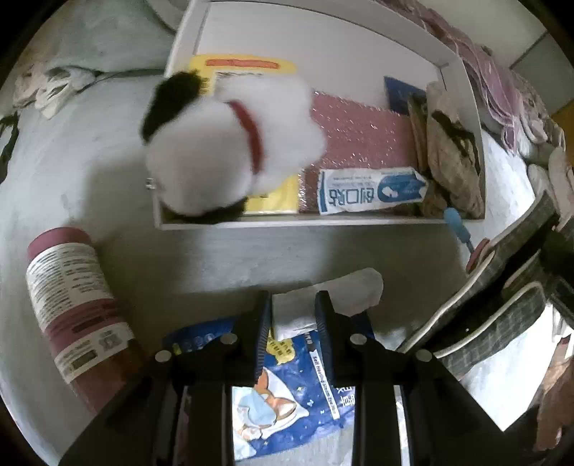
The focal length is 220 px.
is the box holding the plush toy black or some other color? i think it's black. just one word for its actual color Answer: white
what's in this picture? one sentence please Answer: a gripper's dark jaws reach toward a small white packet on a grey surface, with a white box of assorted items and several other packages around it.
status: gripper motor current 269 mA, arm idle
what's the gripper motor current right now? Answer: the gripper motor current is 269 mA.
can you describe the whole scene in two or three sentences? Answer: a white box on a grey surface holds a black and white plush toy and some packages. around it are a dark red and white cylindrical item, a blue packet, a small white packet and a dark item with pale edges on the right. two dark gripper jaws come in from the bottom.
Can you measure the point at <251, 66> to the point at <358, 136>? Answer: ~79 millimeters
